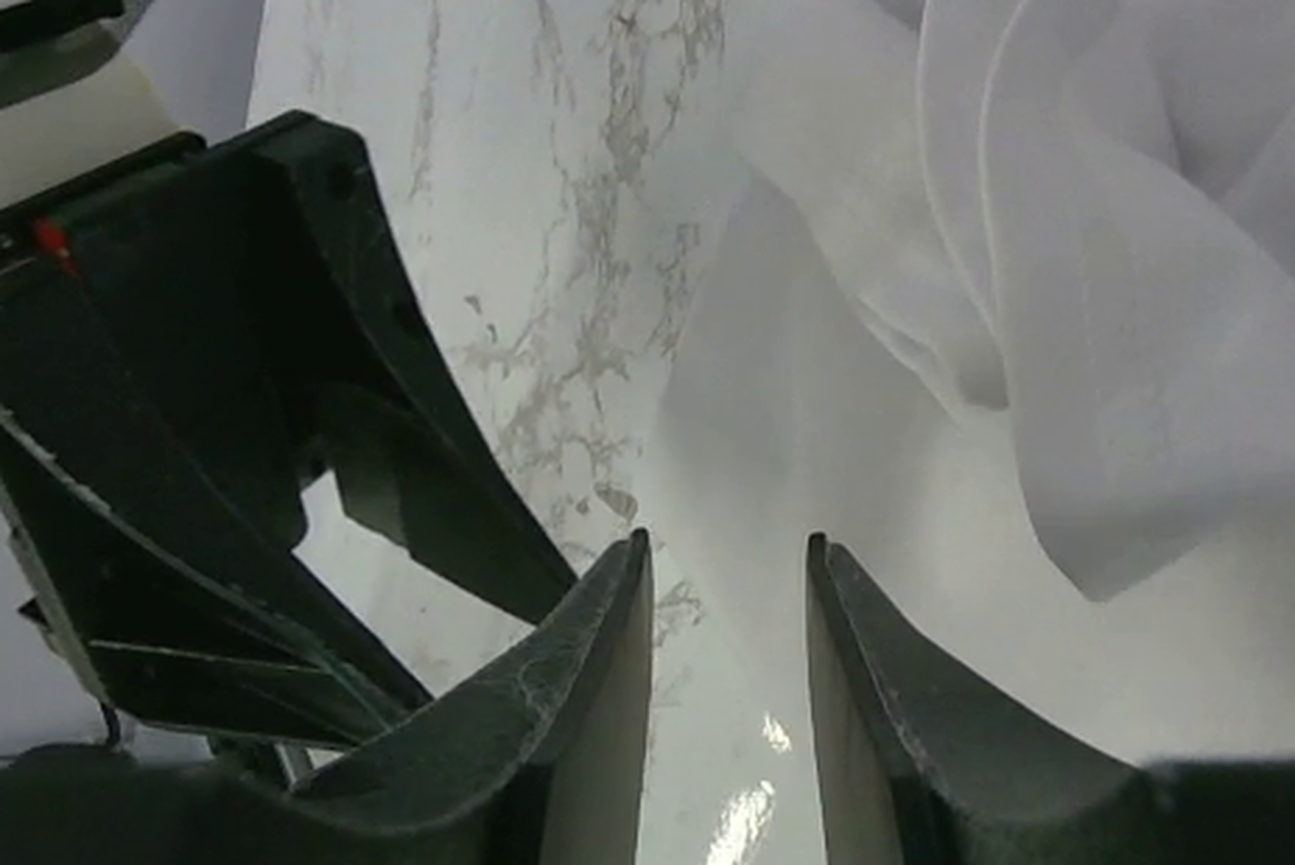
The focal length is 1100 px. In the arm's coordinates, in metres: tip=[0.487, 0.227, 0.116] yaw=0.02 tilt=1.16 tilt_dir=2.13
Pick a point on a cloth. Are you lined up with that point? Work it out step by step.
Cloth: pixel (1178, 272)
Going straight down, the gripper lands at: (1130, 529)
Gap right in the image ~ 0.046 m
Gap up in the image ~ 0.038 m
Image right, in the arm's axes = (cos(yaw), sin(yaw)) = (cos(0.02), sin(0.02)) = (1.000, 0.020)
Image up, in the arm's axes = (-sin(yaw), cos(yaw)) = (-0.020, 1.000)
Move = gap right * image right + gap up * image up = 0.046 * (1.000, 0.020) + 0.038 * (-0.020, 1.000) = (0.045, 0.039) m
Target = tip + move = (0.487, 0.227) + (0.045, 0.039) = (0.532, 0.266) m
Distance to move = sqrt(0.045**2 + 0.039**2) = 0.060 m
Lined up (within 0.02 m)? 0.060 >= 0.02, so no
